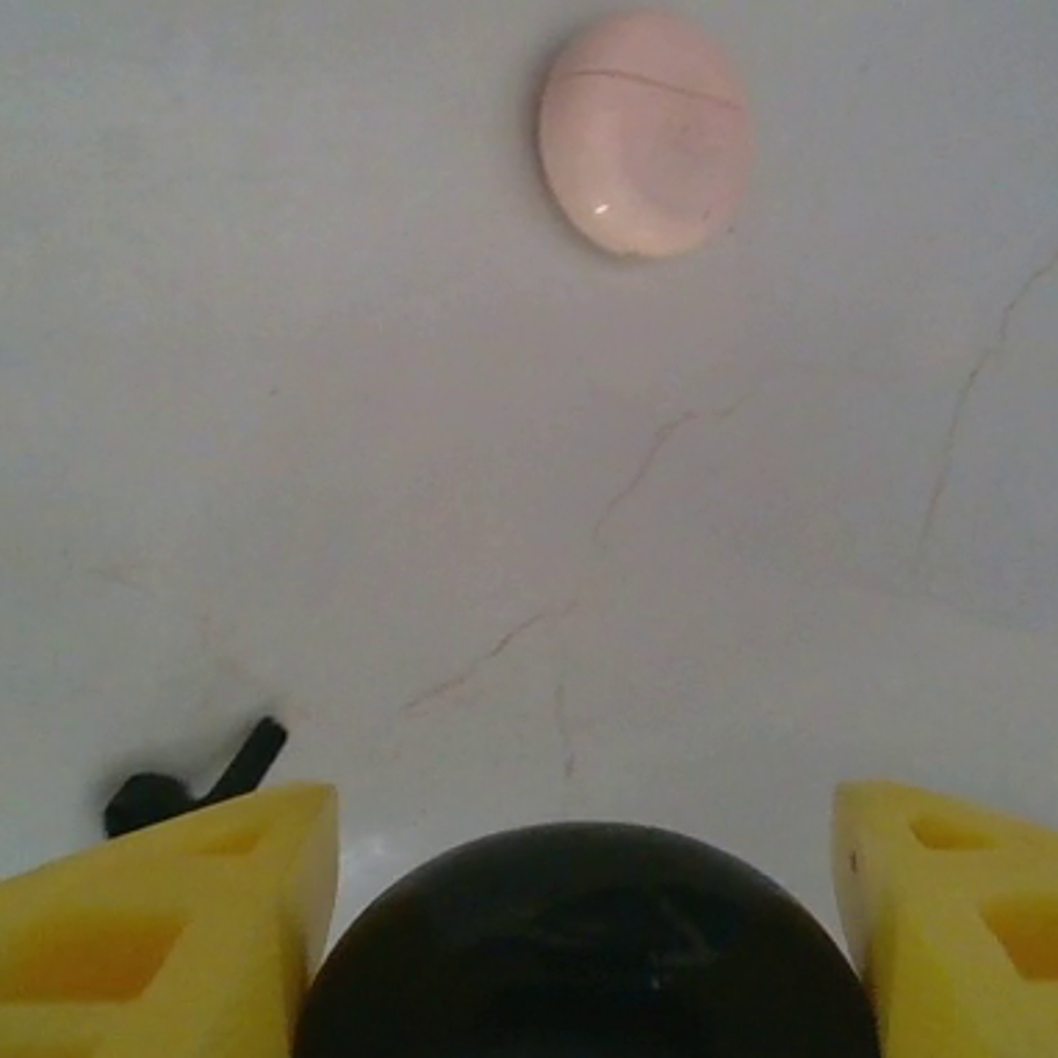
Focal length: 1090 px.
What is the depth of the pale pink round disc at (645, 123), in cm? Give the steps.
Actual span ≈ 4.7 cm
Edge pixels: (645, 15), (645, 256)
Span in pixels = 256 − 15 = 241 px
Distance from the camera = focal length × actual span / span in pixels = 1090 × 4.7 / 241 = 21.3 cm
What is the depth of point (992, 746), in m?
0.33
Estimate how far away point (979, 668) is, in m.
0.33
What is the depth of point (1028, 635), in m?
0.34
